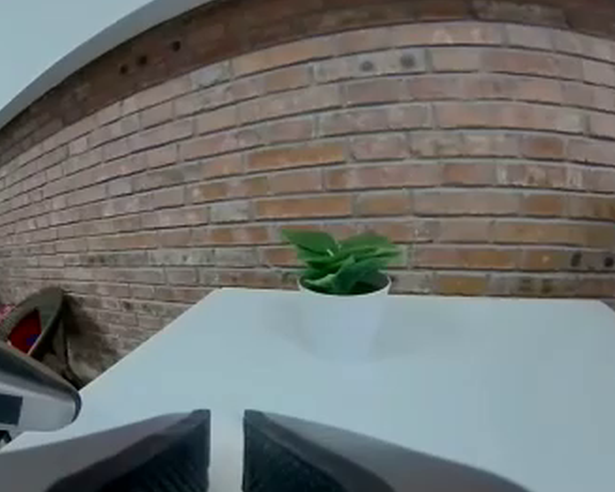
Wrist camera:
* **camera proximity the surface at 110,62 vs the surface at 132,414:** surface at 132,414
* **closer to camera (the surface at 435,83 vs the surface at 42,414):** surface at 42,414
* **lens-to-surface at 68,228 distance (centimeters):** 84.6
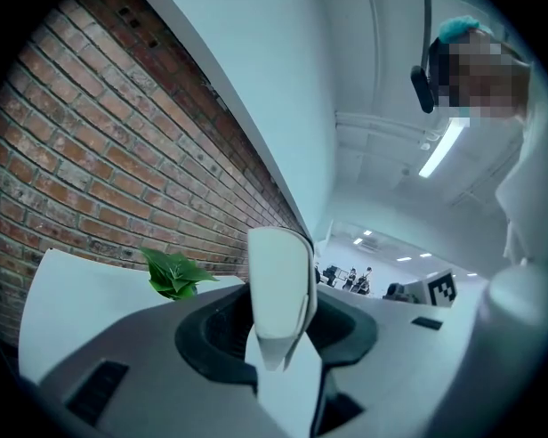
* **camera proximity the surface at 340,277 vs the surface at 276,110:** surface at 276,110
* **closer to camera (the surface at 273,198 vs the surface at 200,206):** surface at 200,206
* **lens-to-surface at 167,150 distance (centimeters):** 37.7
